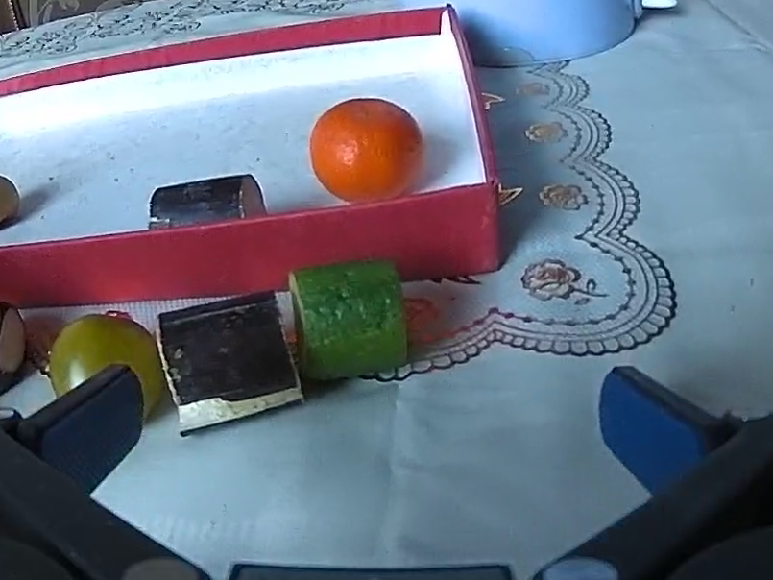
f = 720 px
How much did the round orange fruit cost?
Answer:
The photo can't show what the fruit cost, so I can't tell.
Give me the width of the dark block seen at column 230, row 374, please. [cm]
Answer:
About 3.3 centimeters.
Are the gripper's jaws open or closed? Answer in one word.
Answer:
Open
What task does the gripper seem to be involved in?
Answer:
It seems to be sorting pieces of produce into or out of a shallow box.
